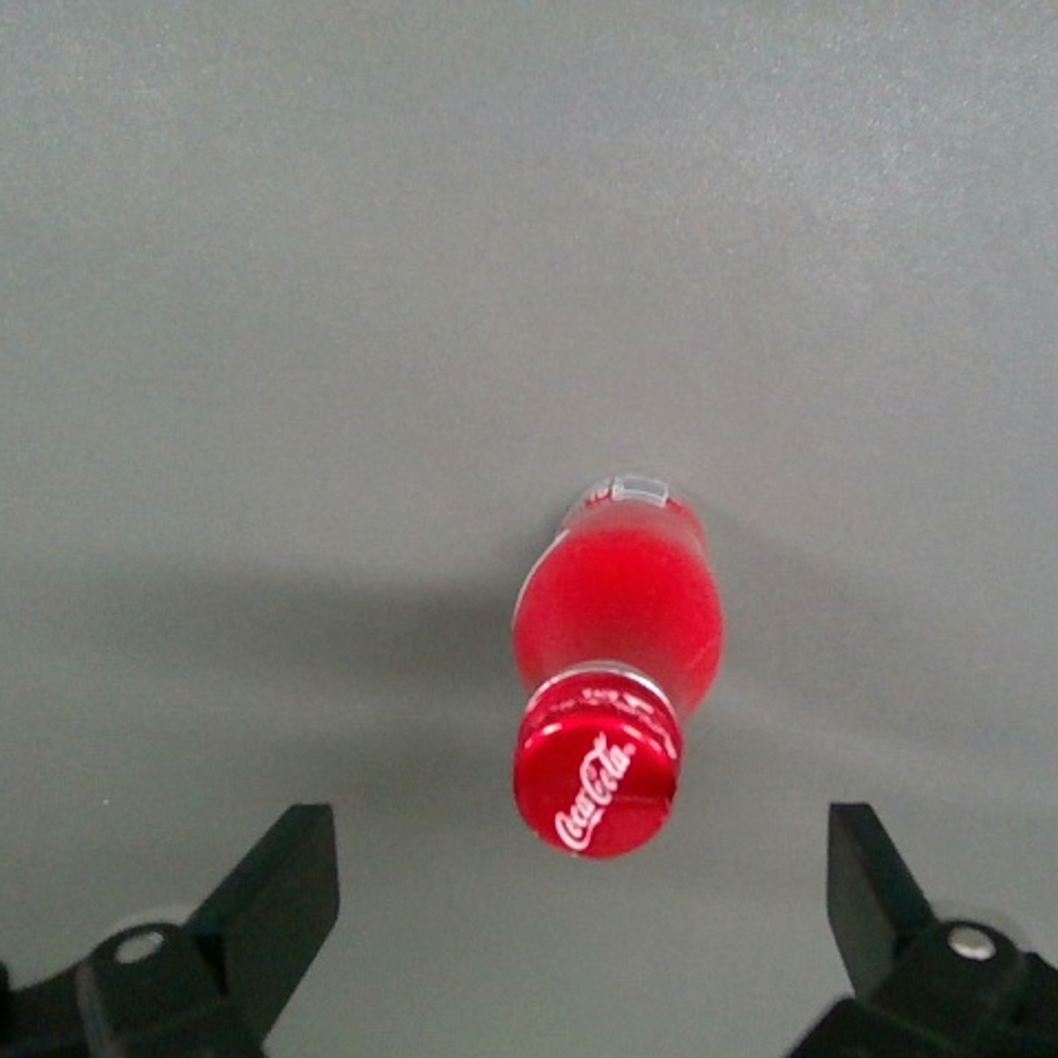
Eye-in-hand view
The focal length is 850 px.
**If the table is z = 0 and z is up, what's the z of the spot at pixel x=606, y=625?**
About 0.15 m.

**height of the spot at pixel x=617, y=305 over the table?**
About 0.00 m.

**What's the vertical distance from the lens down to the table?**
About 0.30 m.

